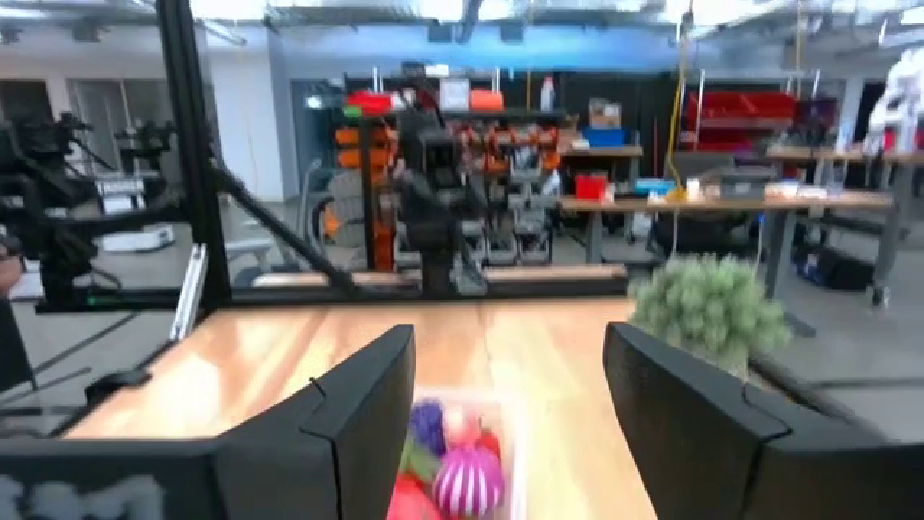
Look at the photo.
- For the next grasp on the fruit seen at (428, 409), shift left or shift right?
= left
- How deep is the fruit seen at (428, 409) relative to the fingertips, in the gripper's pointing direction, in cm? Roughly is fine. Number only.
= 22
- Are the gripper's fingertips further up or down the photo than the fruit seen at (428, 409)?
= up
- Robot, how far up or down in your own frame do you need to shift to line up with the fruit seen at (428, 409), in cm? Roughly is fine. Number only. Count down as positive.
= 20
